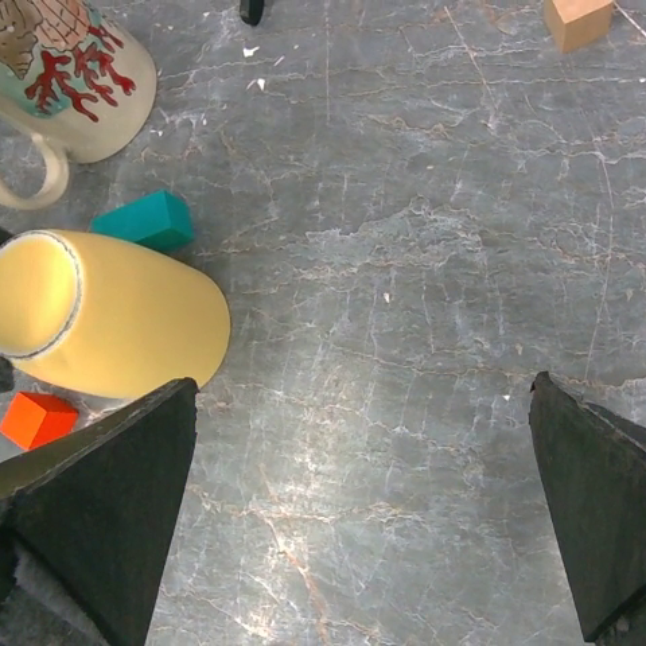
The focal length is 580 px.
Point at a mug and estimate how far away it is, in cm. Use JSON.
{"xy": [104, 316], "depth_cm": 24.3}
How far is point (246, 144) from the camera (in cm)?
34.8
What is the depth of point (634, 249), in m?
0.28
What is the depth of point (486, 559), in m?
0.27
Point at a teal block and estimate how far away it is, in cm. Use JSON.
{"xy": [151, 222], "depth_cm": 32.5}
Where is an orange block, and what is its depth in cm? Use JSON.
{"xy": [41, 417], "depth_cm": 32.2}
